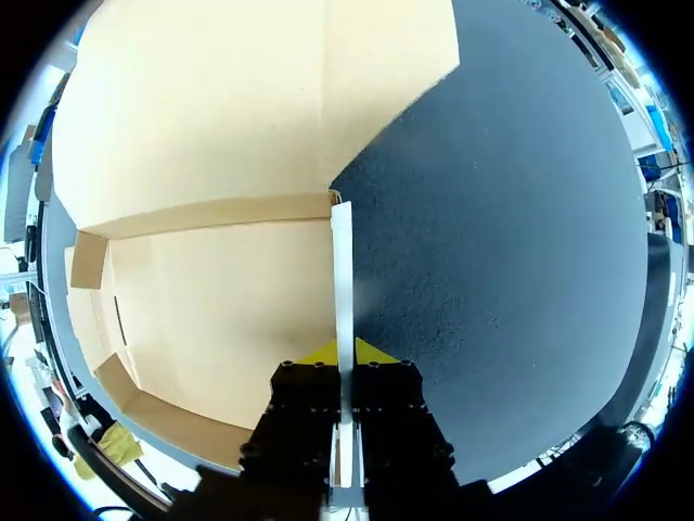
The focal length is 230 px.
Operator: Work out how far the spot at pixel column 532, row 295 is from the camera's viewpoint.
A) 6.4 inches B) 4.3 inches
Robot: B
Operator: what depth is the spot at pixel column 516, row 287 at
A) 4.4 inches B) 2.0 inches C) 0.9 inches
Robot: A
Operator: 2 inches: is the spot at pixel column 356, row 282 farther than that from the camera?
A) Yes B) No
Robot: A
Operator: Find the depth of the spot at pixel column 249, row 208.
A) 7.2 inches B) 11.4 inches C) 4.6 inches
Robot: C
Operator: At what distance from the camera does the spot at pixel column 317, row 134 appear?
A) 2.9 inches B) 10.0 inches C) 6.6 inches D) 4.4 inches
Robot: D
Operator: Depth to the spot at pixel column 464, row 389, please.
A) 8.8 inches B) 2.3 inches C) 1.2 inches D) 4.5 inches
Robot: D
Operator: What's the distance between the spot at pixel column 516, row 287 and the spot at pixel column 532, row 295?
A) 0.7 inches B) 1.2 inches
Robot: A
